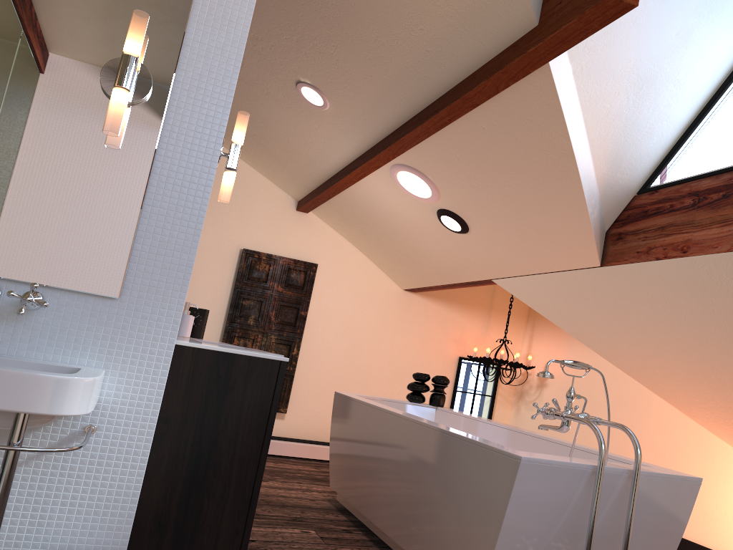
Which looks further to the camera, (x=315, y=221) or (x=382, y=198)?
(x=315, y=221)

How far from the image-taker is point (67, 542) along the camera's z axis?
1.63m

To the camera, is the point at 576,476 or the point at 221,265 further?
the point at 221,265

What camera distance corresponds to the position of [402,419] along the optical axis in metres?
3.03

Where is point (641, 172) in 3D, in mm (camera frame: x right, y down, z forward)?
(1338, -623, 3083)

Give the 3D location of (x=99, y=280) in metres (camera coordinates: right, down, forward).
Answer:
(-0.69, -0.05, 1.65)

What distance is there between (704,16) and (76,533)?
9.57 ft

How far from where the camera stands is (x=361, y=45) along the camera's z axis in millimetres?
2936

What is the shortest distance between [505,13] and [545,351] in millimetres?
3991

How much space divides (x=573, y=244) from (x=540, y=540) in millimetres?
1634

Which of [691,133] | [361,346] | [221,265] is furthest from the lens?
[361,346]

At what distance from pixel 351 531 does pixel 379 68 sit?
91.9 inches

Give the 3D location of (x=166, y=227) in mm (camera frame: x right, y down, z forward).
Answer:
(-545, -199, 1729)

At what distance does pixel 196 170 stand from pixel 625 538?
6.17 ft

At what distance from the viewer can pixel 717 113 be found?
2.88 metres

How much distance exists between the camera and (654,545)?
2.37 metres

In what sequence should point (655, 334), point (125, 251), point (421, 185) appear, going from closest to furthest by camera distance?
point (125, 251) → point (655, 334) → point (421, 185)

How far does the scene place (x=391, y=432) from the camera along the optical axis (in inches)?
123

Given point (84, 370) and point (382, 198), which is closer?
point (84, 370)

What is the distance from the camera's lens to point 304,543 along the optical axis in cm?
298

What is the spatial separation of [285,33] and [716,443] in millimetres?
3521

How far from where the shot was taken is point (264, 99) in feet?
13.2

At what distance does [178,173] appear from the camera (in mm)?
1750
